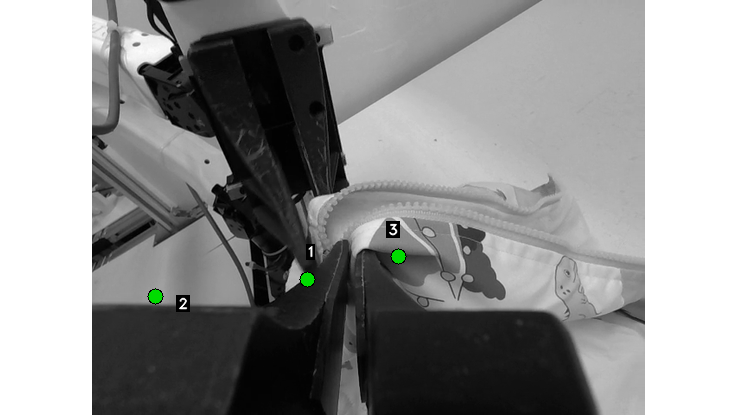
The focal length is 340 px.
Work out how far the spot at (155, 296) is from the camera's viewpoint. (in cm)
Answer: 63.5
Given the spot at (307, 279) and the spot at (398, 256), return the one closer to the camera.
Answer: spot at (307, 279)
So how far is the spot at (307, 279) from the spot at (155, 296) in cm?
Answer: 67.5
